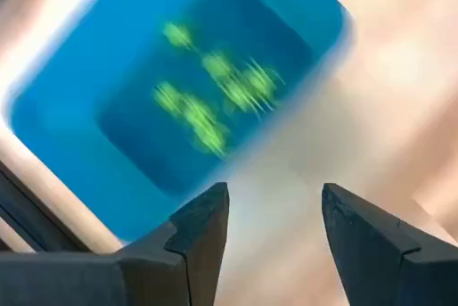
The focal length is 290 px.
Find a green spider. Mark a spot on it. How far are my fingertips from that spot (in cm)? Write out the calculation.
Where the fingertips would meet: pixel (278, 198), depth ≈ 11.0 cm
Green spider: pixel (175, 32), depth ≈ 22.5 cm
Forward = object depth − fingertip depth = 22.5 − 11.0 = 11.5 cm
Right of the fingertips ≈ -7.0 cm
Down from the fingertips ≈ -10.9 cm
Distance = √(forward² + right² + down²) = √(11.5² + (-7.0)² + (-10.9)²) = 17.3 cm
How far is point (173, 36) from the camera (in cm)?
22.6
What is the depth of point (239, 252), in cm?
23.7
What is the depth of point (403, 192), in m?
0.22
